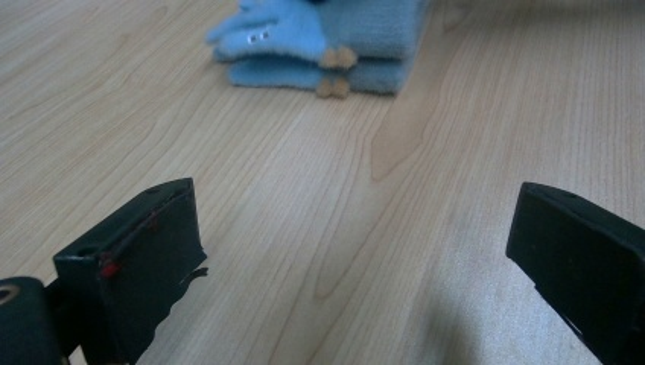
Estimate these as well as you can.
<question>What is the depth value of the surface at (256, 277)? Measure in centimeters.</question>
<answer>13.1 cm</answer>
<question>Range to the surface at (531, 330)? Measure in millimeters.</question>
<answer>111 mm</answer>
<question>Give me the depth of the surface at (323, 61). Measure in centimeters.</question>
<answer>18.1 cm</answer>
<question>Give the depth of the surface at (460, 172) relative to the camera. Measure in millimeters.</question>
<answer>150 mm</answer>
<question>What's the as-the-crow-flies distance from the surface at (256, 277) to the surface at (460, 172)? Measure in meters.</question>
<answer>0.100 m</answer>
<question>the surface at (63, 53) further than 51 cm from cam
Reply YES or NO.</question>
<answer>NO</answer>
